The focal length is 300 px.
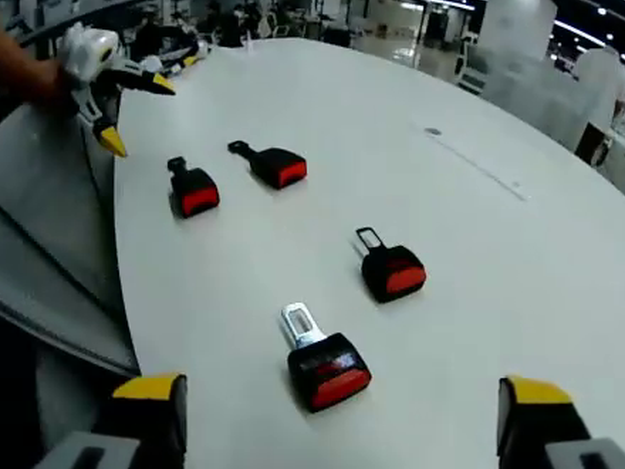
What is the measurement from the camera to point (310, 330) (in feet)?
0.756

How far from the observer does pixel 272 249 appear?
303mm

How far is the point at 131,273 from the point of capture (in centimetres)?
29.4

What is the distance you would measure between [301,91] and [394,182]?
452 millimetres

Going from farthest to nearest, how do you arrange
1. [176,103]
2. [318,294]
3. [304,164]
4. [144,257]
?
[176,103] > [304,164] > [144,257] > [318,294]

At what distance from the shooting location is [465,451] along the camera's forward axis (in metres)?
0.147

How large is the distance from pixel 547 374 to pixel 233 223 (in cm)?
35.4

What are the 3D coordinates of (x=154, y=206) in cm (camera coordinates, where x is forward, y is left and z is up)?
(38.4, 22.5, 4.1)

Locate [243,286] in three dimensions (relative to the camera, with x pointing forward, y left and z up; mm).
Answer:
(271, 64, -48)

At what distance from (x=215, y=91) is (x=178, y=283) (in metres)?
0.729

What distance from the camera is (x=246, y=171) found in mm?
421

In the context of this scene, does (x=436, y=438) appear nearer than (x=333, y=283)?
Yes

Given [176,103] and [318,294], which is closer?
[318,294]

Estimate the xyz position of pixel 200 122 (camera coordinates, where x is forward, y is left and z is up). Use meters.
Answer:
(0.608, 0.250, 0.250)

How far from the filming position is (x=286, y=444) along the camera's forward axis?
0.550 ft

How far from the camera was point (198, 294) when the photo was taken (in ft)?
0.879

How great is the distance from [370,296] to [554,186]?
1.209 ft

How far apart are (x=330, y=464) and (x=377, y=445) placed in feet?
0.112

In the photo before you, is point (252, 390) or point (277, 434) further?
point (252, 390)

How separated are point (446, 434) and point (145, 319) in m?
0.276

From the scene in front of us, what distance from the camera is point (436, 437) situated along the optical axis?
0.523 ft

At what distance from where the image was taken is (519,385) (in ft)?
0.211

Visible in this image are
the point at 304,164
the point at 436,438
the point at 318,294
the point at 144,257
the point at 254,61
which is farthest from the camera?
the point at 254,61
